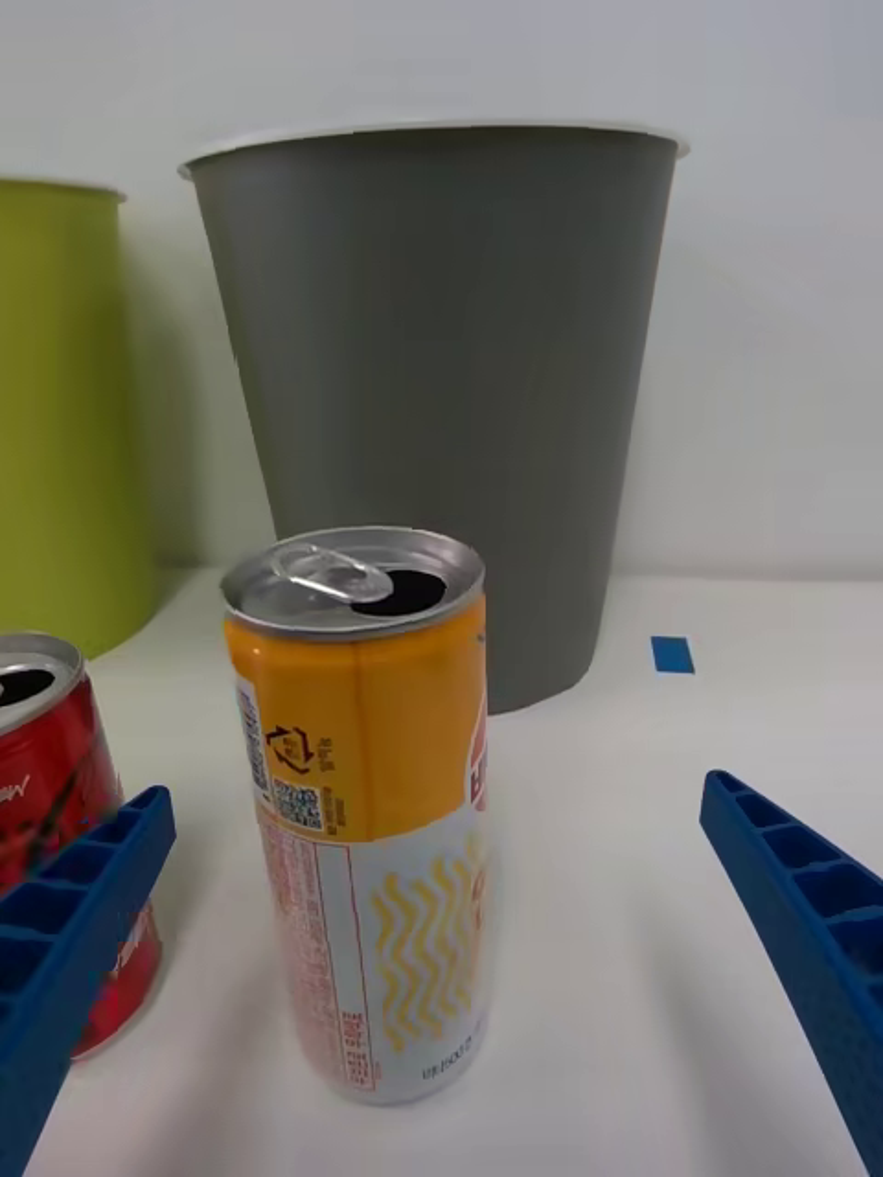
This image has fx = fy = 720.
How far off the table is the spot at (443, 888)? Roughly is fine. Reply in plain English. It's 3 inches up.
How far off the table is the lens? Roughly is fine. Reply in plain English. It's 7 inches up.
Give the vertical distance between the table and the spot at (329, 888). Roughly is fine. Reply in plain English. It's 3 inches up.
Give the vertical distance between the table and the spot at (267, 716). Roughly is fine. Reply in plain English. Its height is 5 inches.
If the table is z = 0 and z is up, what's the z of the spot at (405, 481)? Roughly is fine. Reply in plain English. Its height is 4 inches.
